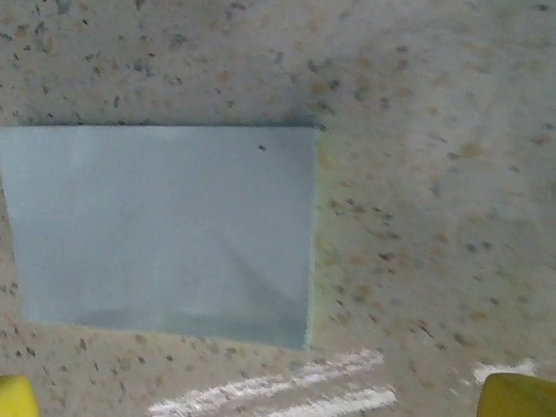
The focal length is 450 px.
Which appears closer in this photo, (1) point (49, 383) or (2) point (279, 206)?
(2) point (279, 206)

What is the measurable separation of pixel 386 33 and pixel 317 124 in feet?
0.08

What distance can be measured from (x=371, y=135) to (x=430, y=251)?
0.100 ft

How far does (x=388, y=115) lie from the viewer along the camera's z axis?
101 millimetres

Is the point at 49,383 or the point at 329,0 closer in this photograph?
the point at 329,0

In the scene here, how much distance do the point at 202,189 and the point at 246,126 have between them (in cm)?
1.7

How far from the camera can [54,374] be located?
0.429ft

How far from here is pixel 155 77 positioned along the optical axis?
106 mm

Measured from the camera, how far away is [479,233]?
0.10 metres

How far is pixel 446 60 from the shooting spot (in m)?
0.10

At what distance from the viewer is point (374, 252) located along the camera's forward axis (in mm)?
108

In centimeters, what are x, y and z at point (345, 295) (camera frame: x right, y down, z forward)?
(1.7, 2.2, 11.1)

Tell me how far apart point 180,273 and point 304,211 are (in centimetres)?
3.3

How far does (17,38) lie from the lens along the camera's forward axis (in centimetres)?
10.8

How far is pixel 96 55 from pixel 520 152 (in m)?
0.10

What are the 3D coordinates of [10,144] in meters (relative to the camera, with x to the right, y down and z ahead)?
(-0.064, -0.015, 0.102)

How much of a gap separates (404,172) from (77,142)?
0.246 ft

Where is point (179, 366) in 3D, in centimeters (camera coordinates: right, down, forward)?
(-2.8, 4.5, 12.3)

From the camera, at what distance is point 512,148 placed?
99mm

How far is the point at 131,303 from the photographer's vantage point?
0.356ft

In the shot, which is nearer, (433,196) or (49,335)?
(433,196)
